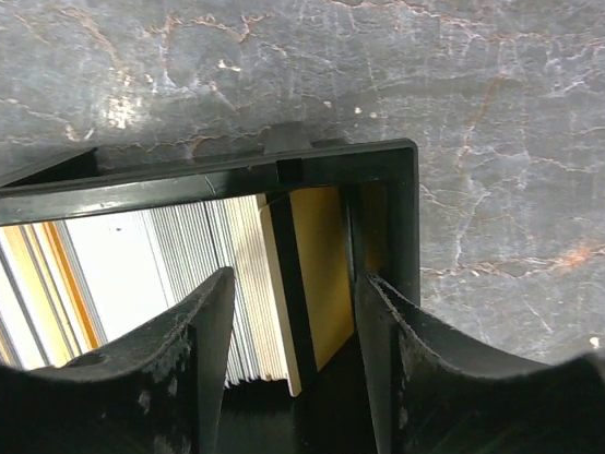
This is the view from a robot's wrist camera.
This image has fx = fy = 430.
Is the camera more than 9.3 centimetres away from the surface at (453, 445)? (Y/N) N.
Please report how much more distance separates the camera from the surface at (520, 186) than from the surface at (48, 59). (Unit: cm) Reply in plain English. About 2.9 centimetres further away.
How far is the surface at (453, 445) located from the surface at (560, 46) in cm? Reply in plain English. The distance is about 18.6 centimetres.
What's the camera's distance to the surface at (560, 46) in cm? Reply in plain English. 18.3 centimetres from the camera.
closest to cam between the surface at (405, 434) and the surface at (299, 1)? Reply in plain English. The surface at (405, 434) is the nearer one.
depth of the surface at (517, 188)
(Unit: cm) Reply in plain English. Maybe 20.4 centimetres.
